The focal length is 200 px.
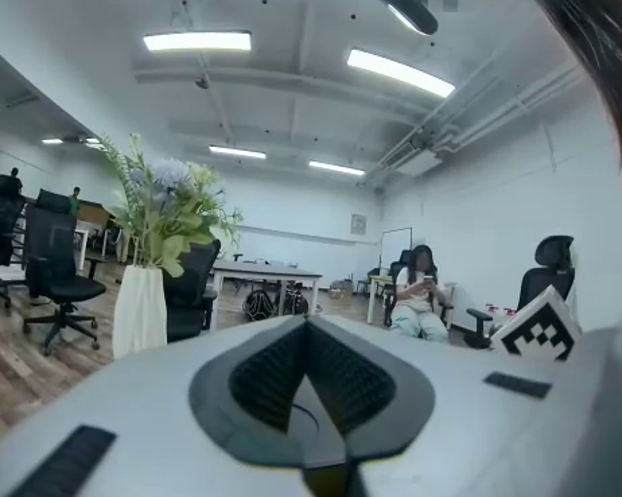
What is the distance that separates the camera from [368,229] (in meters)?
5.54

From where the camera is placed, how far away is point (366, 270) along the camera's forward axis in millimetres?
5610

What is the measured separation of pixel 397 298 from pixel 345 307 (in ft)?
6.95

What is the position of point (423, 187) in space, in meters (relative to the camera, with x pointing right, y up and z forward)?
(2.429, 1.244, 3.934)

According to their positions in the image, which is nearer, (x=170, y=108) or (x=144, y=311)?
(x=144, y=311)

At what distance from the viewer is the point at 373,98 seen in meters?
2.58

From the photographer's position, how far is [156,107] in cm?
285.5

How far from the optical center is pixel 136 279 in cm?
20.2

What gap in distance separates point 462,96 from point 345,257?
173.15 inches

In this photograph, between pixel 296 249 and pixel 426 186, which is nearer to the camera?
pixel 426 186

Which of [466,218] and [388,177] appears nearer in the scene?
[466,218]

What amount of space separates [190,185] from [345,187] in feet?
18.05

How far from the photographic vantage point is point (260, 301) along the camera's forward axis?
262.2 centimetres

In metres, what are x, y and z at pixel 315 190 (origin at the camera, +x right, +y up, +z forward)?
(0.131, 1.535, 5.234)

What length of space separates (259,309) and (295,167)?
361.1 centimetres

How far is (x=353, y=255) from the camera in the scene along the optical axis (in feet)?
18.17

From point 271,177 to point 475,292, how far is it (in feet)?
16.27

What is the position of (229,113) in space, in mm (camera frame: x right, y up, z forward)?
(-1592, 2591, 3243)

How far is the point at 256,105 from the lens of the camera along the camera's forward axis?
3.02 m

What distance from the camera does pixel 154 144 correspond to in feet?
10.41

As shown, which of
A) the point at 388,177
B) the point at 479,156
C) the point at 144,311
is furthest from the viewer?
the point at 388,177

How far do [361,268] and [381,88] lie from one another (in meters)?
4.34

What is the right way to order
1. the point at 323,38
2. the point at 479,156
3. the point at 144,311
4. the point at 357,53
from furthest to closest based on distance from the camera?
the point at 479,156, the point at 323,38, the point at 357,53, the point at 144,311
